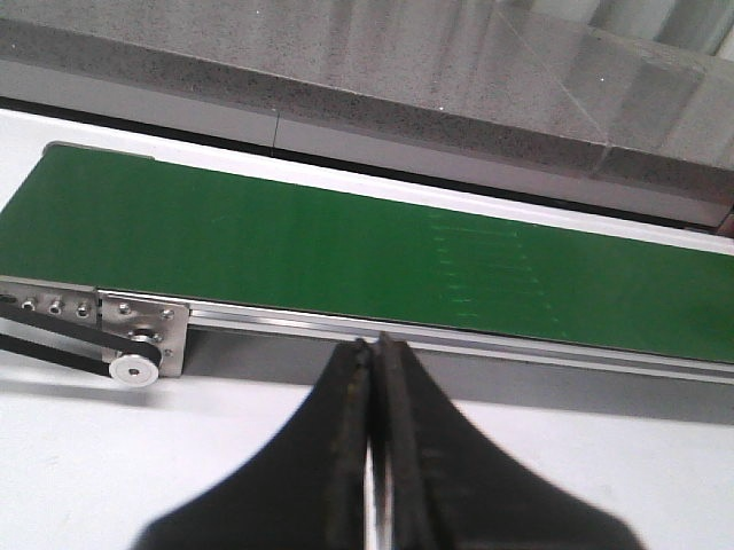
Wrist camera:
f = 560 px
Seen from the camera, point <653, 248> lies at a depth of 53 cm.
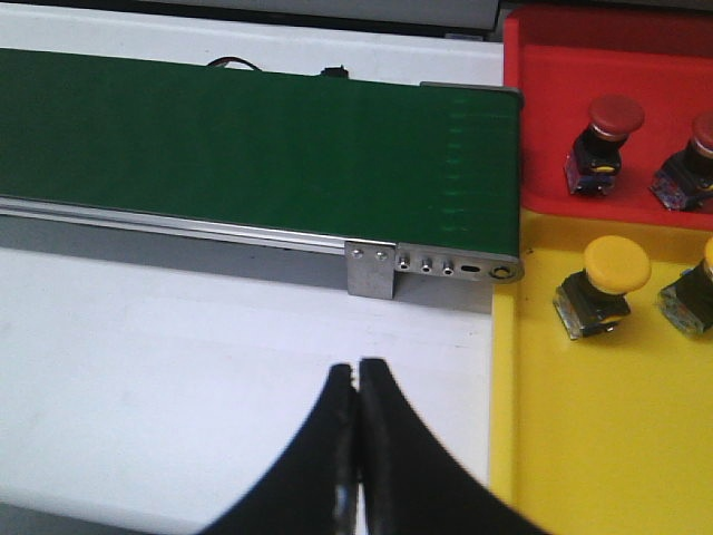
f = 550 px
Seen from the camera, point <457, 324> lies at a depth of 39 cm.
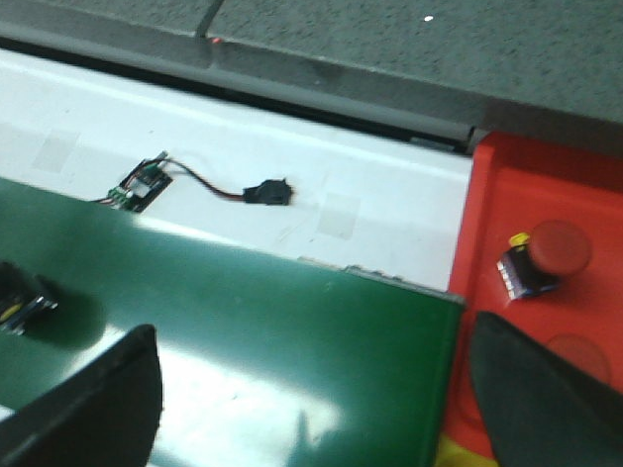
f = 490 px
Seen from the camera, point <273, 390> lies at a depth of 29 cm.
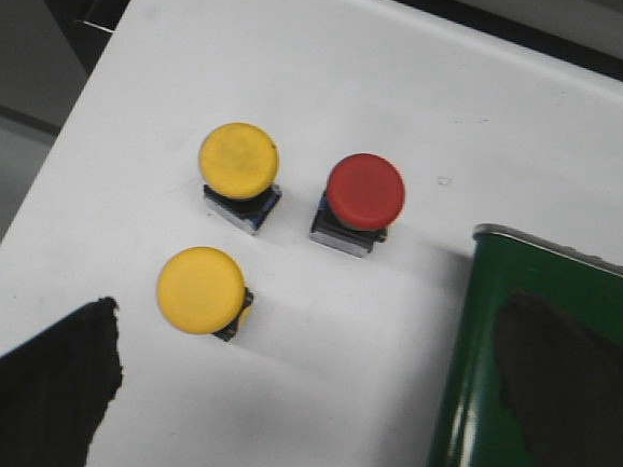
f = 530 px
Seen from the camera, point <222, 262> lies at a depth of 24 cm.
